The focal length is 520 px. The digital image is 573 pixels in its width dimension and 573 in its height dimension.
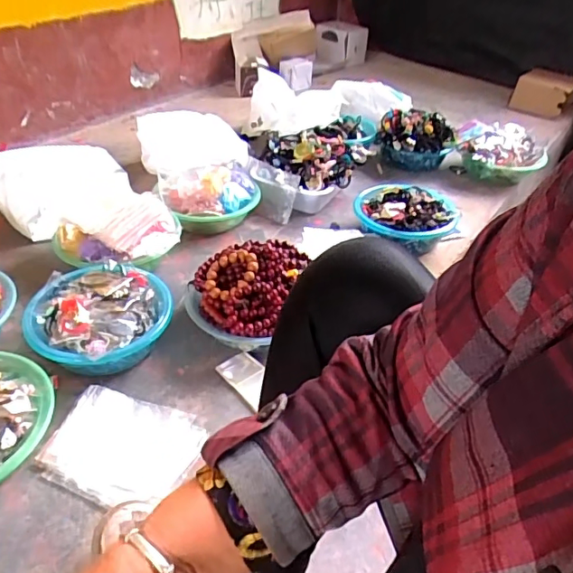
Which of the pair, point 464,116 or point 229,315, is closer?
point 229,315

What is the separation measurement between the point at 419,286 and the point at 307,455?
0.655 feet

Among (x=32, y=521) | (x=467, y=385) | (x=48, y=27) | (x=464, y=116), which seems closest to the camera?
(x=467, y=385)

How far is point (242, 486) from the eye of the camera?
32.9 centimetres

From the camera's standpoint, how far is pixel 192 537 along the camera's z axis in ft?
1.035

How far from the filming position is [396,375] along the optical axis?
35.1cm

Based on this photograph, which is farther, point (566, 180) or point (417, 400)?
point (417, 400)

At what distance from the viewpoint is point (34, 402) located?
709 millimetres

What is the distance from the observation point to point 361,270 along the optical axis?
1.511ft

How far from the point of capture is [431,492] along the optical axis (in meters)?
0.300

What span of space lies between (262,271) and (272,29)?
4.614 feet

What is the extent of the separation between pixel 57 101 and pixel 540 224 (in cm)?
162.1

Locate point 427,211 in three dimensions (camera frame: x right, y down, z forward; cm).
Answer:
(30.8, -16.2, 112.9)

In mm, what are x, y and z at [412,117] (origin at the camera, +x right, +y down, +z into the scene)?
(340, -457, 1400)

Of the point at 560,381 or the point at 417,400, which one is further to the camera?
the point at 417,400

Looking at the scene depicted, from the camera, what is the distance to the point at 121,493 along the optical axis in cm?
66.6

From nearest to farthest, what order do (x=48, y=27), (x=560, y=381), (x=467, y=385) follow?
(x=560, y=381) → (x=467, y=385) → (x=48, y=27)

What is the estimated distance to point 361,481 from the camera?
35.3cm

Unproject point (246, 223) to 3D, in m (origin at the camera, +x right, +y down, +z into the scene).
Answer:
(-0.093, -0.145, 1.196)

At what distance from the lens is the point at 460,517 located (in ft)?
0.853

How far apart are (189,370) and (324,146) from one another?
0.685m

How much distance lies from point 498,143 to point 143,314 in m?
1.088

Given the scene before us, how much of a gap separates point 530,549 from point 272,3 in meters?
2.166
